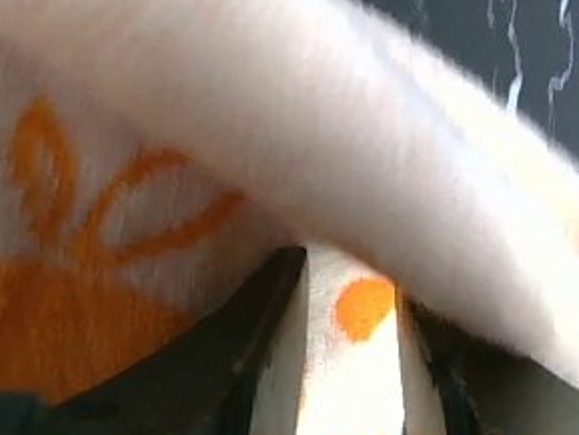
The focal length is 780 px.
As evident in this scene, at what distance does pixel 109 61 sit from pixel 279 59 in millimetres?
22

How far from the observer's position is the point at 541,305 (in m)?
0.103

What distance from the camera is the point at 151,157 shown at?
0.407 feet

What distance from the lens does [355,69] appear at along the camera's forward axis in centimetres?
10.9

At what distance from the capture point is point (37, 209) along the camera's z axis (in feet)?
0.367

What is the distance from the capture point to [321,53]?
0.107 metres

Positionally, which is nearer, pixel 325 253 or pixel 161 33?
pixel 161 33

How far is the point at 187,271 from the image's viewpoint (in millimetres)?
134

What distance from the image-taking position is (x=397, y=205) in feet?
0.356

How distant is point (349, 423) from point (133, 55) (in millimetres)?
107

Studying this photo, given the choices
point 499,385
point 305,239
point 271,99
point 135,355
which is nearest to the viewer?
point 499,385

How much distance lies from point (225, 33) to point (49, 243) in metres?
0.039

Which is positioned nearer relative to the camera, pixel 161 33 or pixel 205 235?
pixel 161 33

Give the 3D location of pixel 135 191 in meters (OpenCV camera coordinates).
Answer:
(-0.024, -0.004, 0.123)

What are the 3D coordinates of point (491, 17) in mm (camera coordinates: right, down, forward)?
(54, -53, 202)

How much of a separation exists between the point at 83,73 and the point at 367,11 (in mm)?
75

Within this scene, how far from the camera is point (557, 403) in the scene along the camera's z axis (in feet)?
0.255

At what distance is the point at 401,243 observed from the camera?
0.360 feet

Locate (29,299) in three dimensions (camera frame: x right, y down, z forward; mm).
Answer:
(-36, 11, 114)

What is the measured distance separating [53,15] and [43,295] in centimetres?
4.0

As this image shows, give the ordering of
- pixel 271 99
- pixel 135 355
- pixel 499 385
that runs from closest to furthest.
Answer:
pixel 499 385 → pixel 271 99 → pixel 135 355
